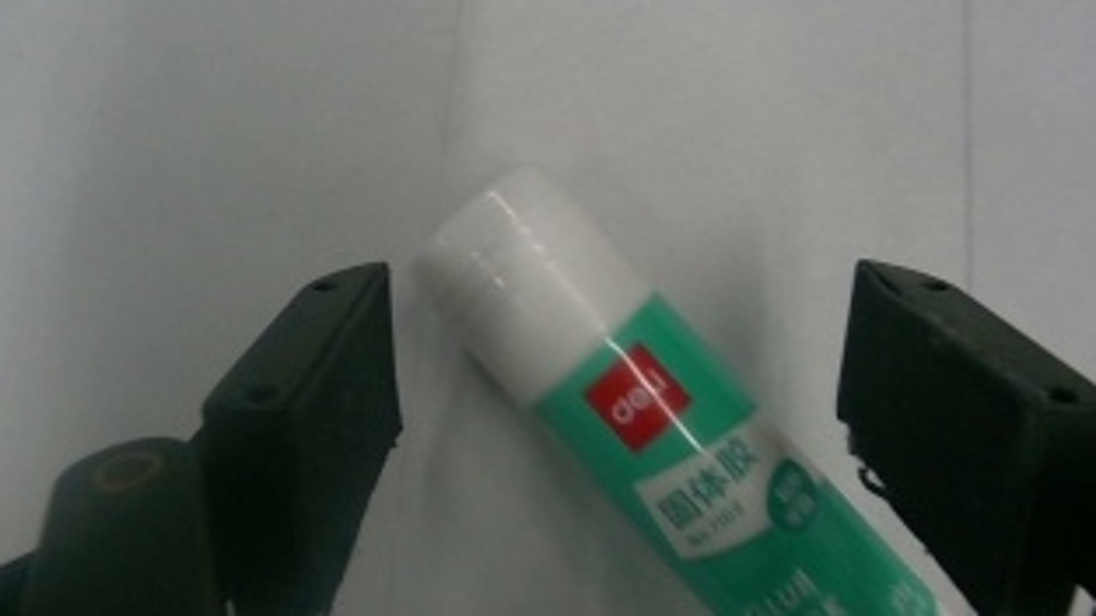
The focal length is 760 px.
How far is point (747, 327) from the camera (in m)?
0.124
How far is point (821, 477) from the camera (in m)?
0.100
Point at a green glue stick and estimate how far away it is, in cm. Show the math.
Position in the image: (576, 334)
Opposite edges: (644, 531), (763, 422)
Size in pixels = sqrt((763 - 644)^2 + (531 - 422)^2) = 161 px
Real size ≈ 2.1 cm
Distance from the camera = focal length * real size / size in pixels = 760 * 2.1 / 161 = 9.9 cm
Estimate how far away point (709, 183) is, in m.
0.127
